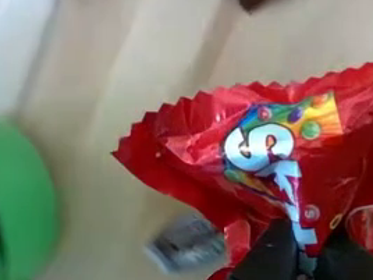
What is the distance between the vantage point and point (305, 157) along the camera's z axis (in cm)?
8.2

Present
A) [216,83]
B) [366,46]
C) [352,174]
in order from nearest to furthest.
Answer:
[352,174] → [366,46] → [216,83]

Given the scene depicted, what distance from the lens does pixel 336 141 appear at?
3.20 inches

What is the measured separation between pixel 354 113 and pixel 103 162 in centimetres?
22.0

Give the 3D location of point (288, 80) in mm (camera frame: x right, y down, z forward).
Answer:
(58, -34, 251)

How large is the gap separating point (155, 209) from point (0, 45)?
143mm

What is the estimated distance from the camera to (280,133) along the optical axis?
8.6cm

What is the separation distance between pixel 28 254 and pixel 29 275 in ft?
0.094

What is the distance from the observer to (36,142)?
29.9 centimetres

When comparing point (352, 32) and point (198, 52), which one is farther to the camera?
point (198, 52)

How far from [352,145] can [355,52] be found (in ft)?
0.580

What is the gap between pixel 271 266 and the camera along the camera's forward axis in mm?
77

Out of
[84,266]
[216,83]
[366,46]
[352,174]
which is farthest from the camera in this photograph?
[84,266]

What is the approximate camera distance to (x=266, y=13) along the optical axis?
25.5cm

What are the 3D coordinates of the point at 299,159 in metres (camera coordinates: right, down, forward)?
(0.021, 0.004, 0.082)

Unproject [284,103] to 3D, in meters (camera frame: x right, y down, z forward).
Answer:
(0.020, -0.007, 0.090)

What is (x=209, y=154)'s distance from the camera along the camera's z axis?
94 mm

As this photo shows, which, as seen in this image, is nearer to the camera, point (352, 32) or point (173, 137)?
point (173, 137)

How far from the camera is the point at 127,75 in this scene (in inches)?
11.05

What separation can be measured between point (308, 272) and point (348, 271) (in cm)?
1.5

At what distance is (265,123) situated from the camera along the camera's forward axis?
88 mm

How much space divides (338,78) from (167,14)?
0.652 ft

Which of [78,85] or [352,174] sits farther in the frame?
[78,85]
